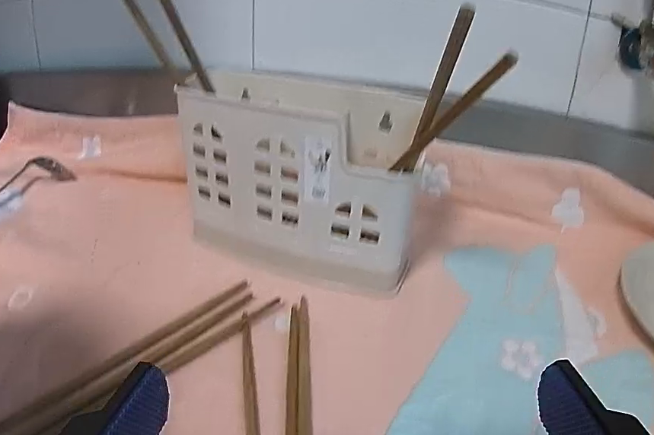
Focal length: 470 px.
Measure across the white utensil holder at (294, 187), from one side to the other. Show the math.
Physical size ~ 15.4 cm
Opposite edges: (282, 269), (303, 78)
Size in pixels = sqrt((303 - 282)**2 + (269 - 78)**2) = 192 px
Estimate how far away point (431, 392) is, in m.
0.292
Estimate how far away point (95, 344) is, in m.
0.298
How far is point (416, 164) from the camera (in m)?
0.303
